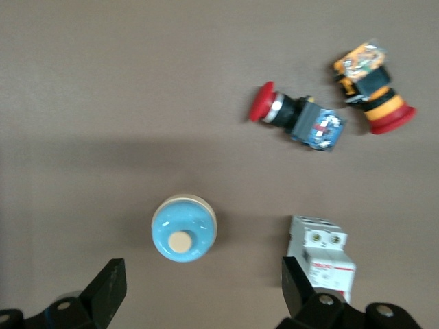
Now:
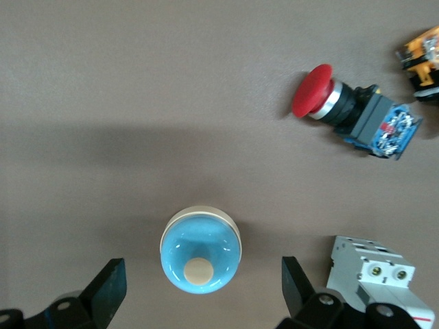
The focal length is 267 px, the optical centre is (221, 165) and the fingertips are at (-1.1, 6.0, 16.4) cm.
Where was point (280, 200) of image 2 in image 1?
[246, 188]
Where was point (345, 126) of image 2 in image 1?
[289, 127]
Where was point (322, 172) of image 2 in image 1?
[278, 164]
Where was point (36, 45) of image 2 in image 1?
[52, 74]
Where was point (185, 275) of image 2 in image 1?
[170, 246]
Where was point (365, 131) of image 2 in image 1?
[302, 131]
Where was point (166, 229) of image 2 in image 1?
[156, 212]
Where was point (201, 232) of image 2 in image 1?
[183, 213]
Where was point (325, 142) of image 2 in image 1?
[279, 140]
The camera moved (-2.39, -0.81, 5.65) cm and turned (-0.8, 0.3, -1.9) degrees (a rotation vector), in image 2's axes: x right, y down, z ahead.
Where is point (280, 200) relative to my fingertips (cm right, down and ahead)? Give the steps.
Same point in image 1: (246, 188)
Lens distortion: small
Corrected for the turn = (246, 188) rotated by (0.8, -0.3, 1.9) degrees = (244, 185)
Shift in x = 244 − 280 = -36 px
Pixels from centre = 244 − 221 = 23 px
Depth = (focal length × move right − pixels from centre × move ahead) / shift = (267 × (-2.39) − 23 × 5.65) / (-36) = (-638.13 − 129.95) / (-36) = -768.08 / (-36) = 21.3 cm
Right of the camera = (x − centre x) × depth / focal length = (280 − 221) × 21.3 / 267 = 4.7 cm
Down from the camera = (y − centre y) × depth / focal length = (200 − 165) × 21.3 / 267 = 2.8 cm
From the fingertips = (right, down, depth) − fingertips = (4.7, 2.8, 21.3) − (-1.1, 6.0, 16.4) = (5.8, -3.2, 4.9) cm
Between the fingers? no
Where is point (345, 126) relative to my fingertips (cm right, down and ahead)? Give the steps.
Same point in image 1: (289, 127)
Lens distortion: small
Corrected for the turn = (289, 127) rotated by (0.8, -0.3, 1.9) degrees = (289, 125)
Shift in x = 289 − 345 = -56 px
Pixels from centre = 289 − 221 = 68 px
Depth = (focal length × move right − pixels from centre × move ahead) / shift = (267 × (-2.39) − 68 × 5.65) / (-56) = (-638.13 − 384.2) / (-56) = -1022.33 / (-56) = 18.3 cm
Right of the camera ≈ 8.6 cm
Down from the camera ≈ -2.7 cm
From the fingertips = (right, down, depth) − fingertips = (8.6, -2.7, 18.3) − (-1.1, 6.0, 16.4) = (9.7, -8.7, 1.9) cm
Between the fingers? no
